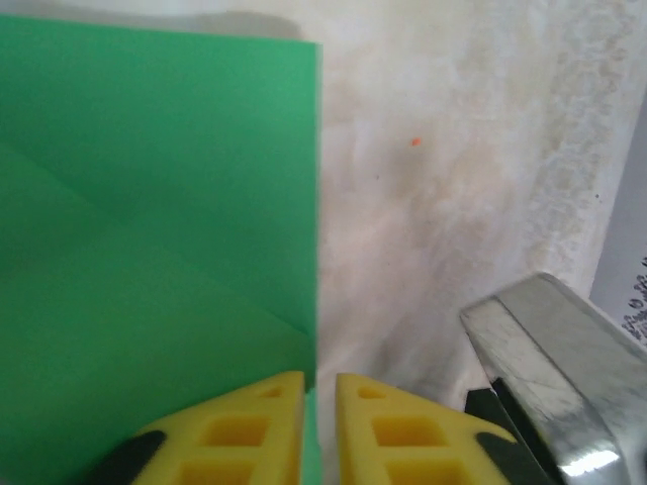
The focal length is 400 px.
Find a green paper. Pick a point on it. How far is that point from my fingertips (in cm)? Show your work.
Where the fingertips would meet: at (320, 391), depth ≈ 9.4 cm
Green paper: at (158, 151), depth ≈ 5.7 cm
Forward = object depth - fingertip depth = 5.7 - 9.4 = -3.7 cm
Right of the fingertips ≈ -2.4 cm
Down from the fingertips ≈ -4.8 cm
Straight-line distance = sqrt(forward^2 + right^2 + down^2) = sqrt((-3.7)^2 + (-2.4)^2 + (-4.8)^2) = 6.5 cm
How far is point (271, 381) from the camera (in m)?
0.084
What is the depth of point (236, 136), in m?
0.066
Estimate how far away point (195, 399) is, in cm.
7.3
